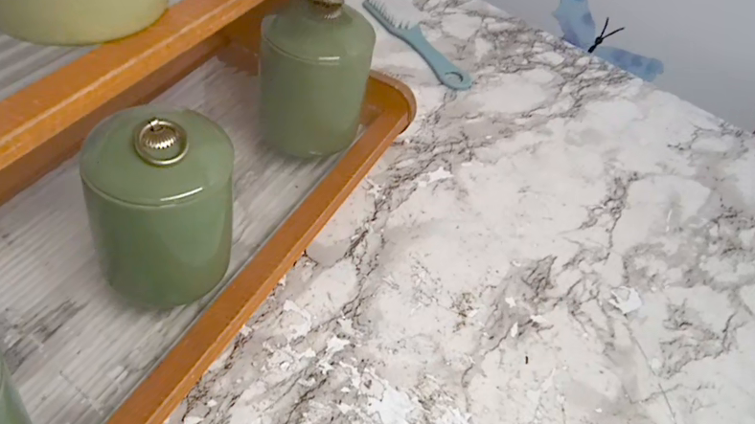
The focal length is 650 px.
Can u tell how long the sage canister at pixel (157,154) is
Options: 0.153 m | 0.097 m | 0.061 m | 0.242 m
0.097 m
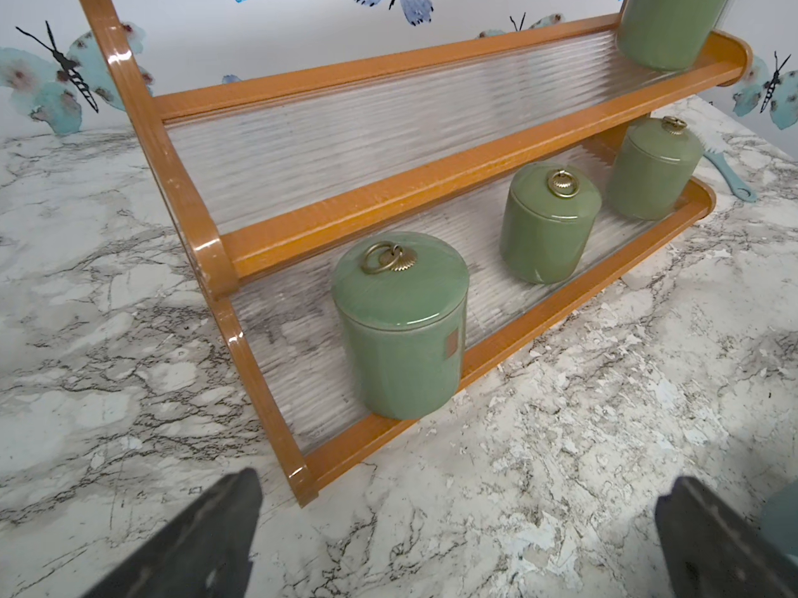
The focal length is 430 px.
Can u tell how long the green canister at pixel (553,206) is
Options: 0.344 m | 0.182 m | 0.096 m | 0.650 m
0.096 m
